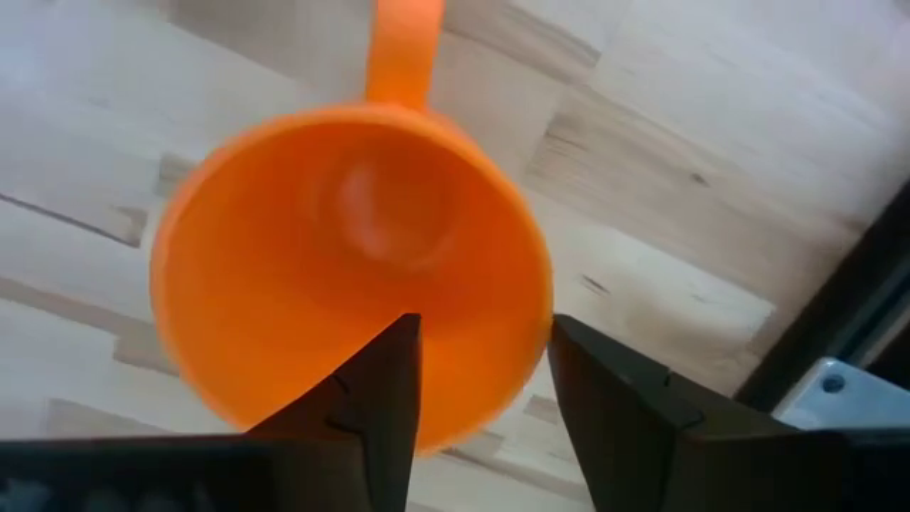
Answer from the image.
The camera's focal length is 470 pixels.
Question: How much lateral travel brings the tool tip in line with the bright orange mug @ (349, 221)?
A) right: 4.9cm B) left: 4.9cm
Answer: B

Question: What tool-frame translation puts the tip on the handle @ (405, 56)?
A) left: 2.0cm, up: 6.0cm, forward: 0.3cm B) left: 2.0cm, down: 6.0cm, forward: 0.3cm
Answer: A

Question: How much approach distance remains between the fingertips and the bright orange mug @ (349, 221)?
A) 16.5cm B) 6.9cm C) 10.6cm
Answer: B

